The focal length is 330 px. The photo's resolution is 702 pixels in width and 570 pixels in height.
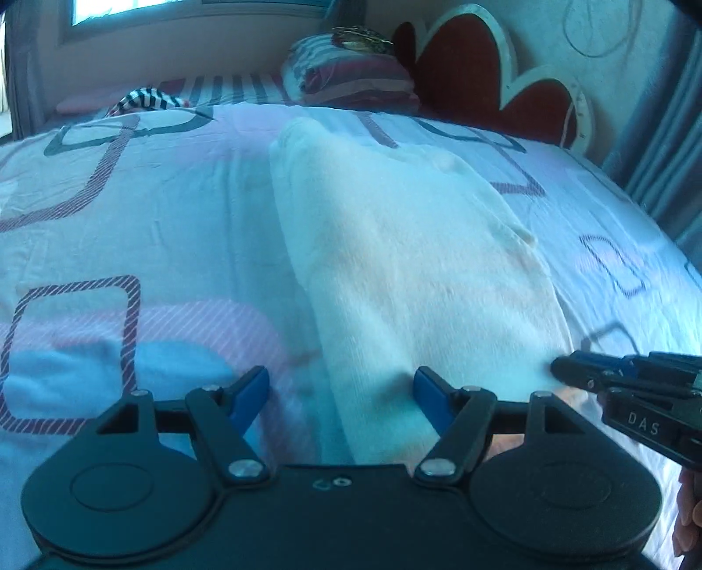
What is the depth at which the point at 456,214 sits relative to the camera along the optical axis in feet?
0.753

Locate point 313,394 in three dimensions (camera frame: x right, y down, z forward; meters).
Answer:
(-0.015, 0.047, 0.156)

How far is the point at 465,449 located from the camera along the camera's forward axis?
0.066m

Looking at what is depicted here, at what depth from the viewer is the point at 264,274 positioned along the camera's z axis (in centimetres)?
20.0

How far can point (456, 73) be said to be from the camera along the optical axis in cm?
111.0

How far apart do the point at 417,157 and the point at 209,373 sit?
275mm

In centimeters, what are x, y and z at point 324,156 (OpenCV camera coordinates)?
(-1.3, -10.1, 21.9)

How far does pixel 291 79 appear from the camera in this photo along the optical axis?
1.216 metres

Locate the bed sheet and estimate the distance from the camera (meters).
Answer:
[131, 210], 0.214 meters

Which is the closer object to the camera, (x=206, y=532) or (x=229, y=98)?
(x=206, y=532)

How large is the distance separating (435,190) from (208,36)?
5.895 feet

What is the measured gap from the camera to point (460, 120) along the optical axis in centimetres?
117.4

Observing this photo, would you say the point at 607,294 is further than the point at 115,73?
No

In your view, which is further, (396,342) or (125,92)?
(125,92)

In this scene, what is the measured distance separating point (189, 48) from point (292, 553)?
1.974m

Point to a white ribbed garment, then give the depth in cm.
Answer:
(407, 262), 19.0 cm

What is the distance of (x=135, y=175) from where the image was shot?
24.7cm

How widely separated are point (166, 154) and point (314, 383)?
0.916 feet

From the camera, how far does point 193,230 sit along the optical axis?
212 millimetres
